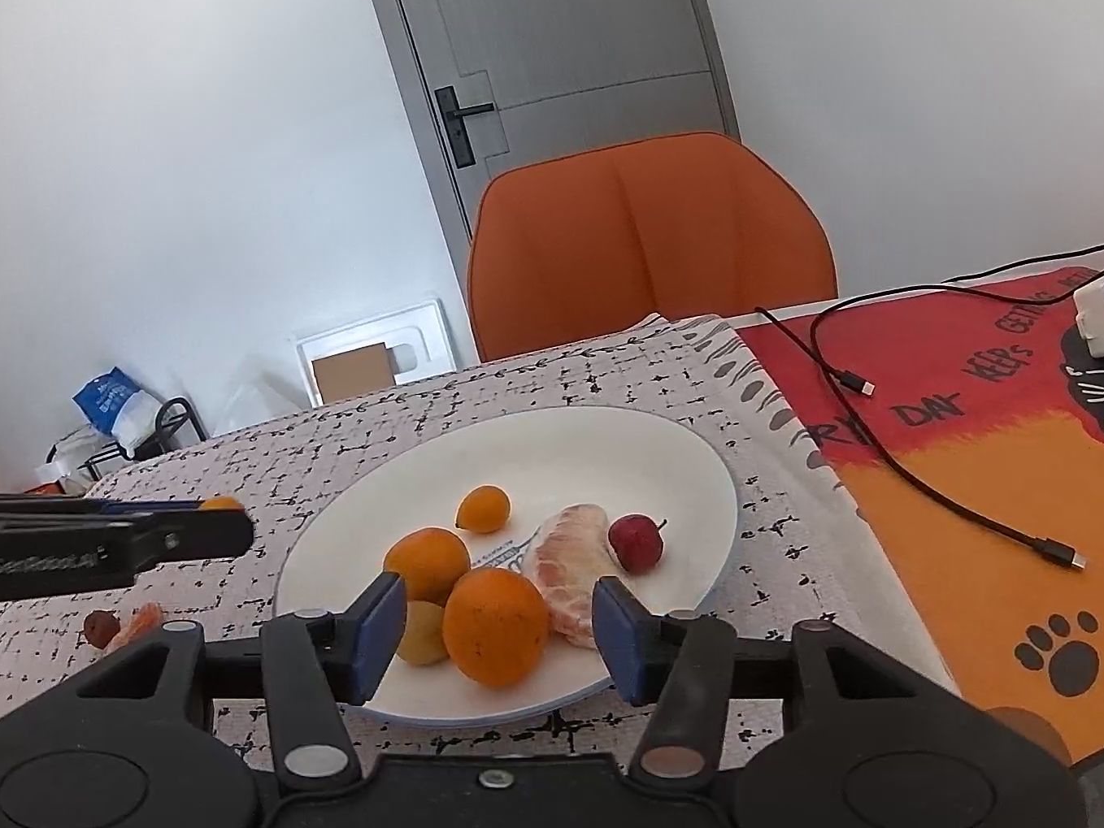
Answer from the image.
Q: Is the white plate farther from the camera than the large orange located at (494,617), or is it the other way around?
1: the white plate 2: the large orange
A: 1: the white plate
Q: how wide the large orange located at (494,617) is?
1: 6.6 cm 2: 3.8 cm
A: 2: 3.8 cm
